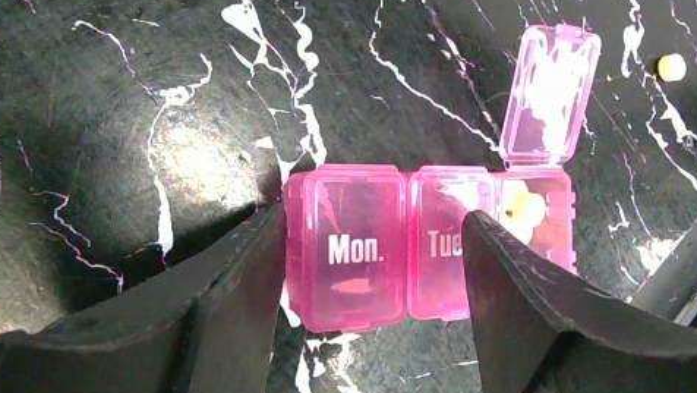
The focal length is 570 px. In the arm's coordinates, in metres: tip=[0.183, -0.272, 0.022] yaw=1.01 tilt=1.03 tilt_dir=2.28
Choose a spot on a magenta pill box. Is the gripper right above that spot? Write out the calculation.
Magenta pill box: at (374, 254)
Where the gripper would land: (371, 224)
Gap right in the picture ≈ -0.003 m
Gap up in the picture ≈ -0.007 m
Picture right, in the arm's axes = (cos(yaw), sin(yaw)) = (cos(1.01), sin(1.01)) = (0.532, 0.847)
Picture up, in the arm's axes = (-sin(yaw), cos(yaw)) = (-0.847, 0.532)
Move = gap right × picture right + gap up × picture up = -0.003 × (0.532, 0.847) + (-0.007) × (-0.847, 0.532) = (0.004, -0.006) m
New position = tip + move = (0.183, -0.272) + (0.004, -0.006) = (0.187, -0.278) m
Length of the move = √(0.004² + (-0.006)²) = 0.007 m
Lined up (within 0.02 m)? 0.007 < 0.02, so yes
